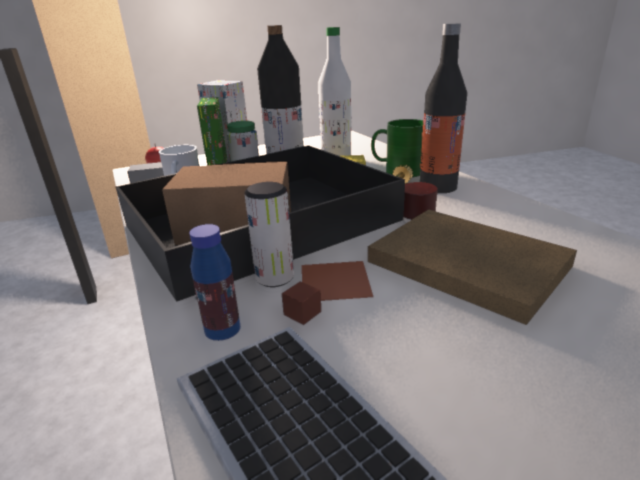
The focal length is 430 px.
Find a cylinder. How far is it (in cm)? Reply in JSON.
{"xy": [419, 199], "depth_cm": 72.9}
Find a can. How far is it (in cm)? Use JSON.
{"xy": [270, 233], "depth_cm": 54.0}
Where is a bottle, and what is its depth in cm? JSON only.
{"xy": [280, 94], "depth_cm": 88.5}
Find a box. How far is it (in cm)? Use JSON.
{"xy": [212, 131], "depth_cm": 89.5}
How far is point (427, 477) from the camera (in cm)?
31.9
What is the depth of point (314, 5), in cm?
289.0
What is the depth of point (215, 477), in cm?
34.1
